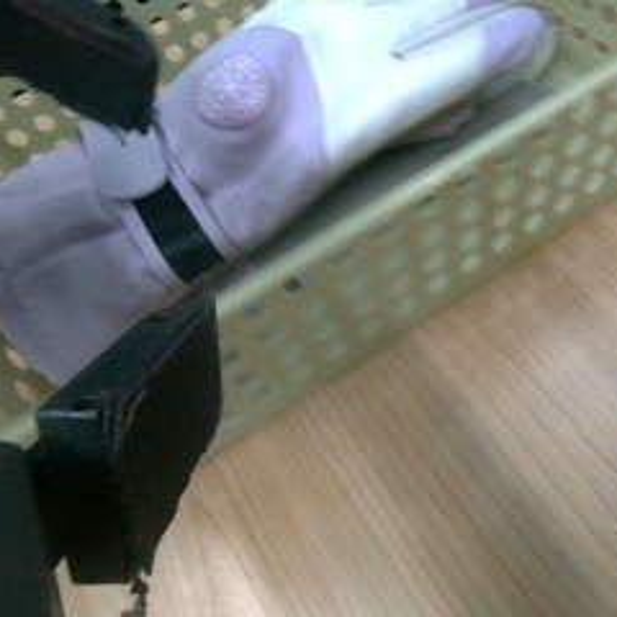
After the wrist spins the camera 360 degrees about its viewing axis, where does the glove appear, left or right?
Left
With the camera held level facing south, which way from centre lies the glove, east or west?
East
